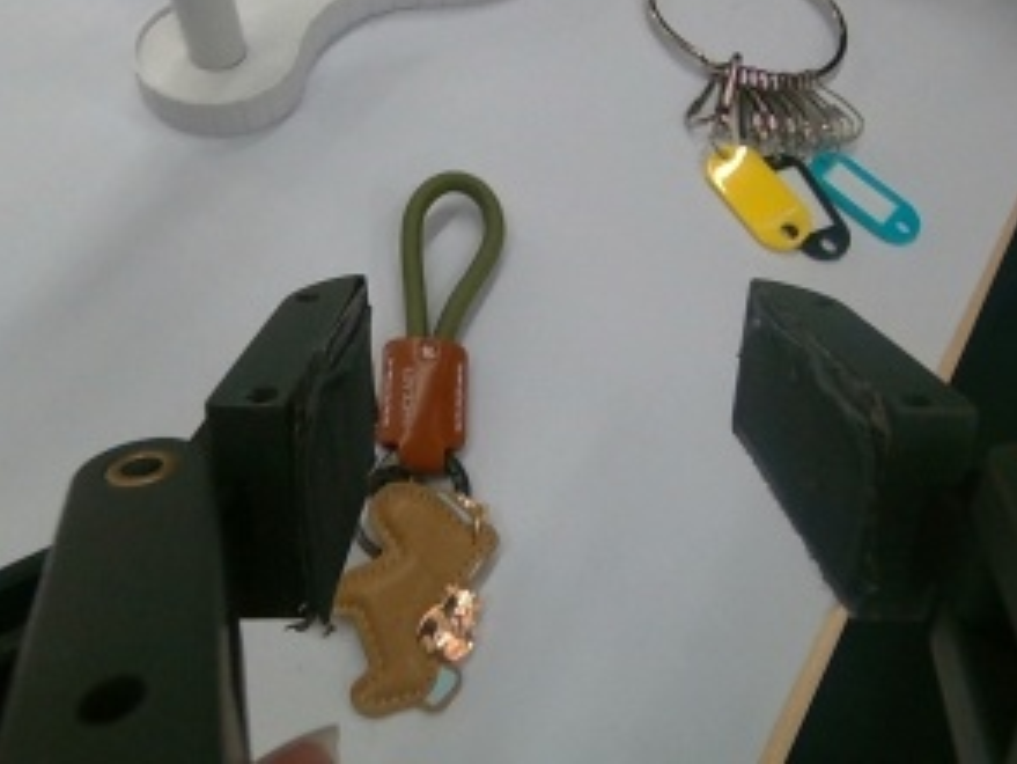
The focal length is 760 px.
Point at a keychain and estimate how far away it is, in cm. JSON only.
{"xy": [404, 595], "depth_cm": 19.5}
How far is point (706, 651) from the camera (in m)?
0.209
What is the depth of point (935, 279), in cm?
27.8
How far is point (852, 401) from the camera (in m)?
0.083
